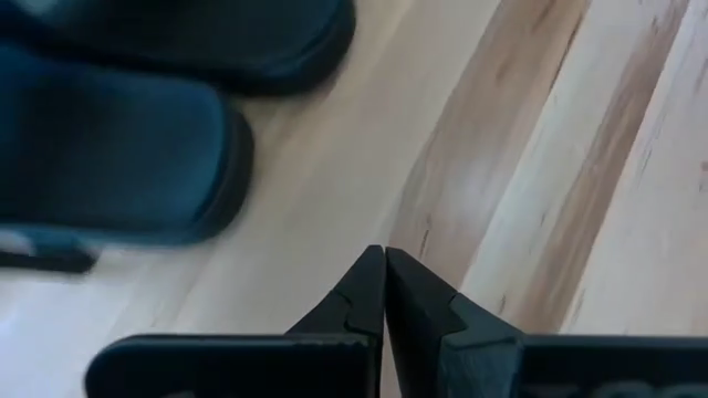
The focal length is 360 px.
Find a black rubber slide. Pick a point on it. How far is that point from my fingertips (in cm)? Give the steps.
Where the fingertips would meet: at (389, 264), depth ≈ 11.0 cm
Black rubber slide: at (263, 45), depth ≈ 17.3 cm
Forward = object depth − fingertip depth = 17.3 − 11.0 = 6.3 cm
Right of the fingertips ≈ -5.5 cm
Down from the fingertips ≈ -9.5 cm
Total distance = √(forward² + right² + down²) = √(6.3² + (-5.5)² + (-9.5)²) = 12.7 cm
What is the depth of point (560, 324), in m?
0.154
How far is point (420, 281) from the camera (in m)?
0.080
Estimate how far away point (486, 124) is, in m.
0.181
